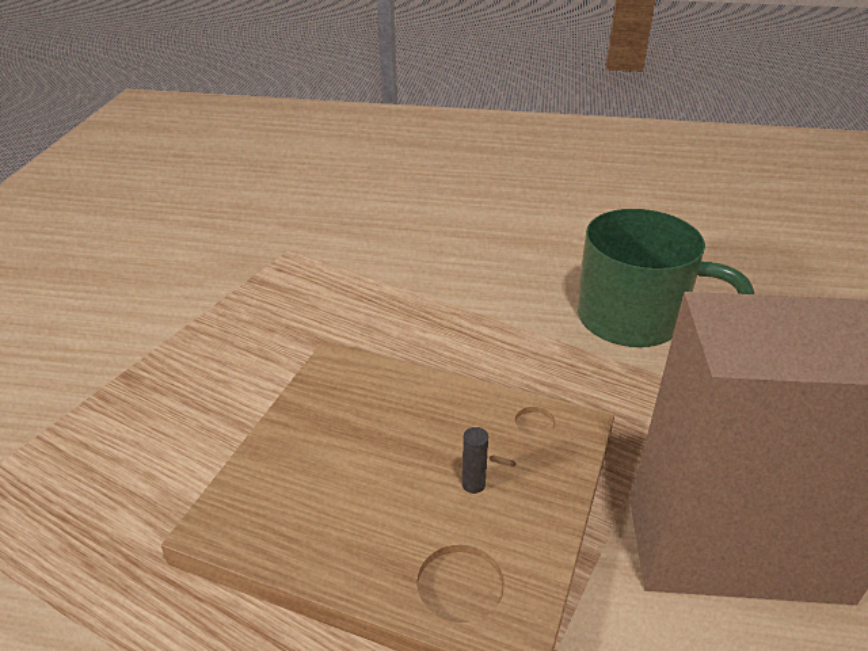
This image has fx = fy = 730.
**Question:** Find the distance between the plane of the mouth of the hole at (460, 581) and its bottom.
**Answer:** 0.6cm

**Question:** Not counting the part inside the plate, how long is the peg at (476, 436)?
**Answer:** 3.7cm

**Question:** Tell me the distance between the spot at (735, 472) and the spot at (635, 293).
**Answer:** 19.2cm

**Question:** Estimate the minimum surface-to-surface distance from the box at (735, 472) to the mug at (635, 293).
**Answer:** 13.2cm

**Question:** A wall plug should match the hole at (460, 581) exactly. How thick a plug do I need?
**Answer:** 4.1cm

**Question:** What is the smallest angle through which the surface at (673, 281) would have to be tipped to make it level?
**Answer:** 89 deg

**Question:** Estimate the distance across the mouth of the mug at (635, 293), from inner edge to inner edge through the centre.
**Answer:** 7.5cm

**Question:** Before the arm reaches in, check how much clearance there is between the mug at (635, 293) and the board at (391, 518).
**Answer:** 8.4cm

